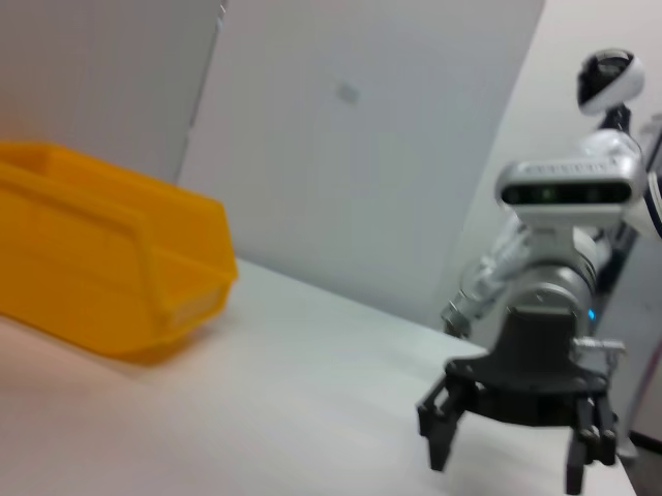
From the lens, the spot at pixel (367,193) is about 33.6 inches away.
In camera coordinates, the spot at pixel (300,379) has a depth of 21.7 inches.
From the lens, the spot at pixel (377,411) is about 21.1 inches away.
